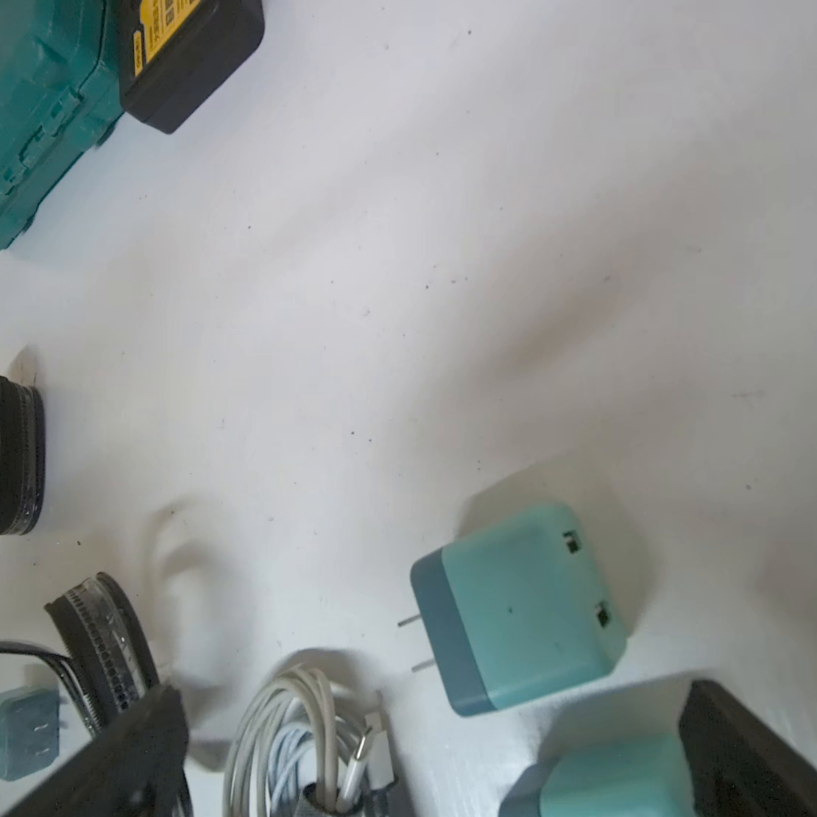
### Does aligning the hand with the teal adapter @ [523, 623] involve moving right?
yes

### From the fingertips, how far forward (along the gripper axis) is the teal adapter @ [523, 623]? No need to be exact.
Looks like 0.03 m.

